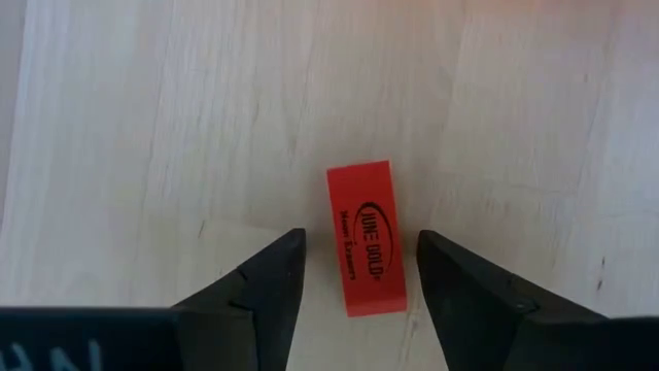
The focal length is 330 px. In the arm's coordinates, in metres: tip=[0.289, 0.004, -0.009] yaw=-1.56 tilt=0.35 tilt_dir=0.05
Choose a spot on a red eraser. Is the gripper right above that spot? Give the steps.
Red eraser: at (368, 250)
Where the gripper would land: (363, 247)
Error right in the image ~ 0.000 m
Error up in the image ~ 0.000 m
Image right, in the arm's axes = (cos(yaw), sin(yaw)) = (cos(-1.56), sin(-1.56)) = (0.011, -1.000)
Image up, in the arm's axes = (-sin(yaw), cos(yaw)) = (1.000, 0.011)
Move = error right * image right + error up * image up = 0.000 * (0.011, -1.000) + 0.000 * (1.000, 0.011) = (0.000, 0.000) m
New position = tip + move = (0.289, 0.004) + (0.000, 0.000) = (0.289, 0.004) m
Distance to move = sqrt(0.000**2 + 0.000**2) = 0.000 m
Lined up (within 0.02 m)? 0.000 < 0.02, so yes
